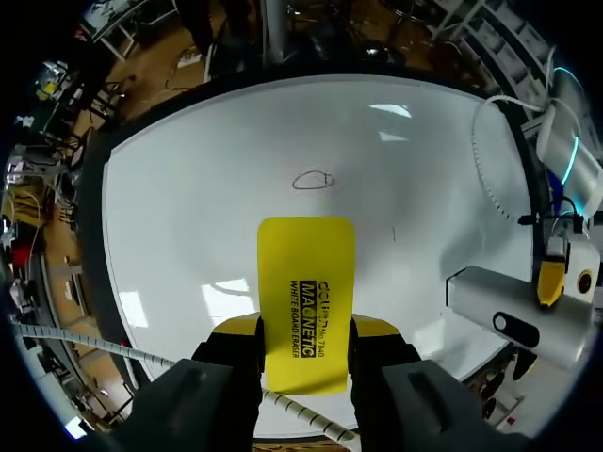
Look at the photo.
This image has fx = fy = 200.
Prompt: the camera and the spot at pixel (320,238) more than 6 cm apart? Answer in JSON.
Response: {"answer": true}

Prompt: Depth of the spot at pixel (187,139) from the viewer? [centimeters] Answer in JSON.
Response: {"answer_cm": 21.7}

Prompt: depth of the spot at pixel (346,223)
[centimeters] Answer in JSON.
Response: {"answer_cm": 9.6}

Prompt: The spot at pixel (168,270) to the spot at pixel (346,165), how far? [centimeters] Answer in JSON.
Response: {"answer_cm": 26.5}

